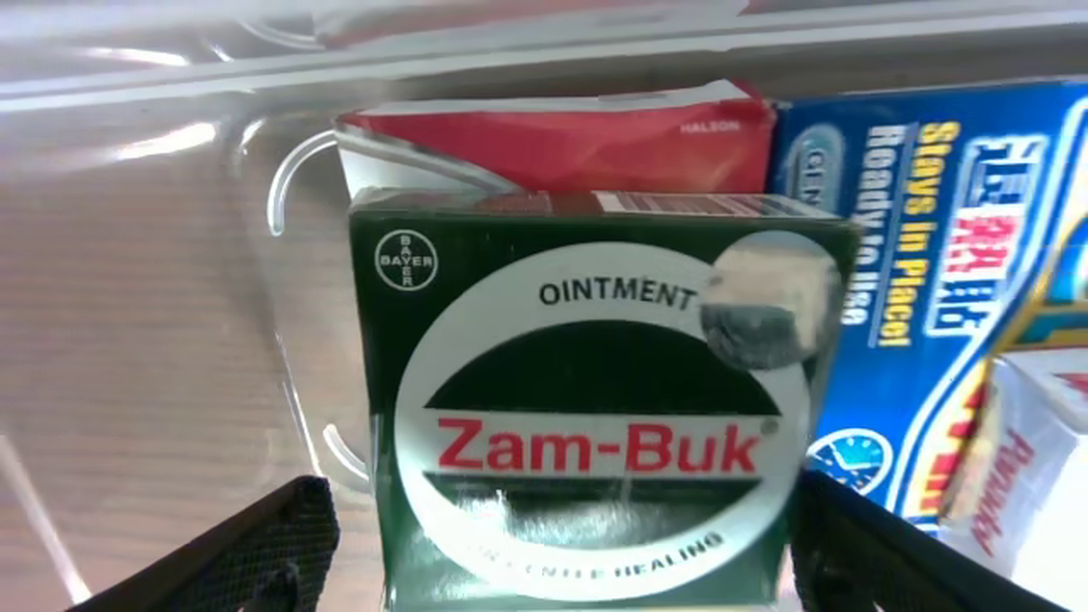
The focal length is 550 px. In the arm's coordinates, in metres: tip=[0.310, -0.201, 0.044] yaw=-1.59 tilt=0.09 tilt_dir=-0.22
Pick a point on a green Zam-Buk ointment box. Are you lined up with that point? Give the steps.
Green Zam-Buk ointment box: at (594, 424)
Going straight down, the gripper lands at: (542, 502)
Offset right in the picture ~ 0.007 m
Offset up in the picture ~ 0.023 m
Picture right, in the arm's axes = (cos(yaw), sin(yaw)) = (cos(-1.59), sin(-1.59)) = (-0.019, -1.000)
Picture up, in the arm's axes = (-sin(yaw), cos(yaw)) = (1.000, -0.019)
Move = offset right * picture right + offset up * picture up = 0.007 * (-0.019, -1.000) + 0.023 * (1.000, -0.019) = (0.023, -0.007) m
New position = tip + move = (0.310, -0.201) + (0.023, -0.007) = (0.333, -0.208) m
Distance to move = sqrt(0.023**2 + (-0.007)**2) = 0.024 m
Lined up (within 0.02 m)? 0.024 >= 0.02, so no
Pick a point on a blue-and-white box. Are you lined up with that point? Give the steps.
Blue-and-white box: at (927, 221)
Going straight down, the gripper lands at: (542, 502)
Offset right in the picture ~ 0.070 m
Offset up in the picture ~ 0.045 m
Picture right, in the arm's axes = (cos(yaw), sin(yaw)) = (cos(-1.59), sin(-1.59)) = (-0.019, -1.000)
Picture up, in the arm's axes = (-sin(yaw), cos(yaw)) = (1.000, -0.019)
Move = offset right * picture right + offset up * picture up = 0.070 * (-0.019, -1.000) + 0.045 * (1.000, -0.019) = (0.044, -0.071) m
New position = tip + move = (0.310, -0.201) + (0.044, -0.071) = (0.354, -0.272) m
Distance to move = sqrt(0.044**2 + (-0.071)**2) = 0.084 m
Lined up (within 0.02 m)? 0.084 >= 0.02, so no
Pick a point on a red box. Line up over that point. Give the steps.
Red box: at (561, 138)
Going straight down, the gripper lands at: (542, 502)
Offset right in the picture ~ 0.003 m
Offset up in the picture ~ 0.059 m
Picture right, in the arm's axes = (cos(yaw), sin(yaw)) = (cos(-1.59), sin(-1.59)) = (-0.019, -1.000)
Picture up, in the arm's axes = (-sin(yaw), cos(yaw)) = (1.000, -0.019)
Move = offset right * picture right + offset up * picture up = 0.003 * (-0.019, -1.000) + 0.059 * (1.000, -0.019) = (0.059, -0.004) m
New position = tip + move = (0.310, -0.201) + (0.059, -0.004) = (0.369, -0.205) m
Distance to move = sqrt(0.059**2 + (-0.004)**2) = 0.059 m
Lined up before the move (within 0.02 m)? 0.059 >= 0.02, so no
